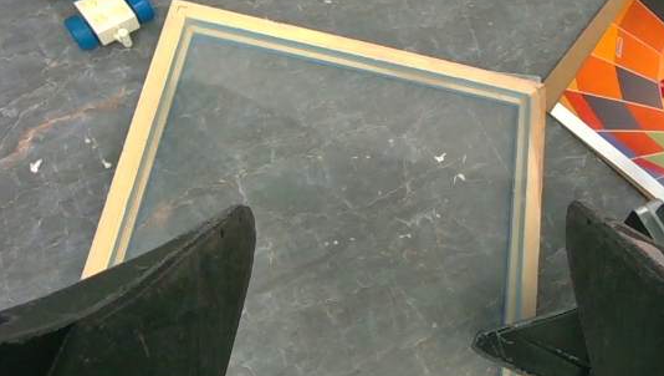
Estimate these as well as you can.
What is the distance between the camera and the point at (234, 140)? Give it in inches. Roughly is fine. about 18 inches
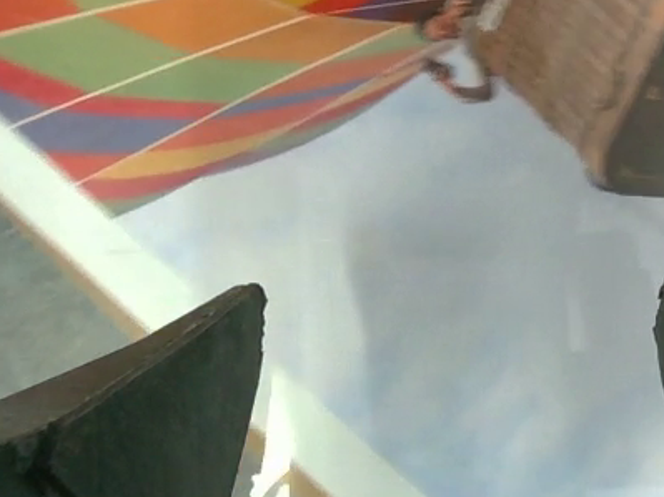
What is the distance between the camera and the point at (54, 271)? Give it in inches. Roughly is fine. about 9 inches
